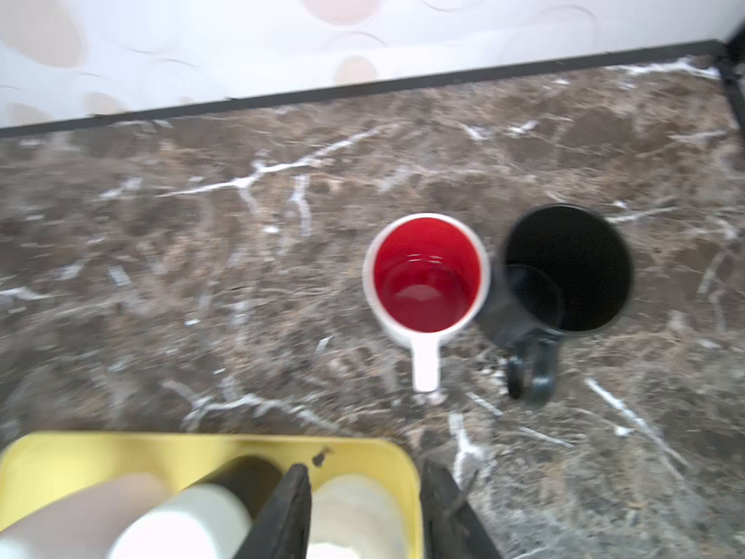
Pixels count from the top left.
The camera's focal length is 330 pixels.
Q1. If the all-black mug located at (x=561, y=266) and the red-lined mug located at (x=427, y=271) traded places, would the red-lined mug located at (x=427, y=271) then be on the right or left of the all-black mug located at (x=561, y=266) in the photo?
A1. right

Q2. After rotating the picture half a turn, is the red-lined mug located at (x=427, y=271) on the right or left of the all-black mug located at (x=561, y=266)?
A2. right

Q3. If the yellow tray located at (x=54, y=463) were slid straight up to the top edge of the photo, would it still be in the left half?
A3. yes

